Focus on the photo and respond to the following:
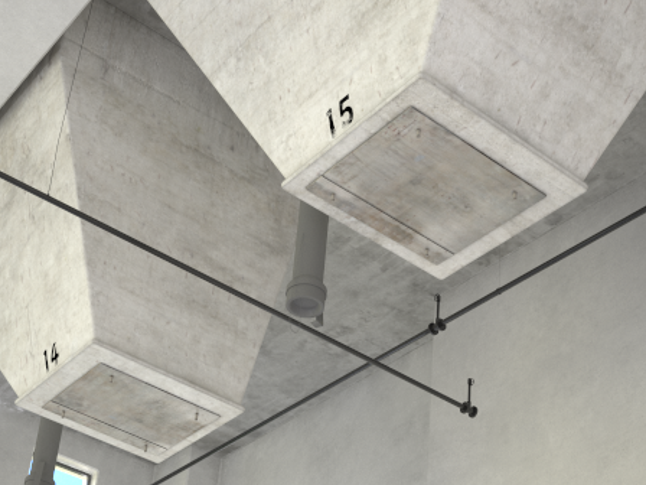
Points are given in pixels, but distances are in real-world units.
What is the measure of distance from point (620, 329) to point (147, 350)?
384 cm

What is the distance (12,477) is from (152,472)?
6.28 feet

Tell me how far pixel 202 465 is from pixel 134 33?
6659 millimetres

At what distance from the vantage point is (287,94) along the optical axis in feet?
23.4

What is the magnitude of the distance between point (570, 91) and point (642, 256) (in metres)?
3.79

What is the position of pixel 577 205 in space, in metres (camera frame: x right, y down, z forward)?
(2.15, -0.29, 11.05)

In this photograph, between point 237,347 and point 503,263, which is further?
point 503,263

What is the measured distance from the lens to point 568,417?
10002 mm

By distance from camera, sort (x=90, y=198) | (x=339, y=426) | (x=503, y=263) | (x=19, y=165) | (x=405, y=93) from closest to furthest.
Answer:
1. (x=405, y=93)
2. (x=90, y=198)
3. (x=19, y=165)
4. (x=503, y=263)
5. (x=339, y=426)

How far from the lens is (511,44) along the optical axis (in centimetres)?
655

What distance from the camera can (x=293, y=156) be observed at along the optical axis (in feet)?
23.0

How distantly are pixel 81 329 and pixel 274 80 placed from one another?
7.26 feet

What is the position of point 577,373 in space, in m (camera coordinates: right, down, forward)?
(2.03, 1.04, 10.17)

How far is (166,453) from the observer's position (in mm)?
9246

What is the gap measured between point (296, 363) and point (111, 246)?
501 cm

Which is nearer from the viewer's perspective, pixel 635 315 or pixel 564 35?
pixel 564 35

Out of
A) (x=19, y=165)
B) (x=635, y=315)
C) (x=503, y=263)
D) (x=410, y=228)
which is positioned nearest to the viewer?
(x=410, y=228)

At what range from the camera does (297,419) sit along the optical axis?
1414 cm

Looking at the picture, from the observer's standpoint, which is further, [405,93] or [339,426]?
[339,426]

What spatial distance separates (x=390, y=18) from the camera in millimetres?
6593

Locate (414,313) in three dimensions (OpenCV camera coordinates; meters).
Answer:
(0.89, 0.70, 12.46)

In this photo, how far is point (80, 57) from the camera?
362 inches

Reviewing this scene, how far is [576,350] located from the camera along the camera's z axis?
10.3m
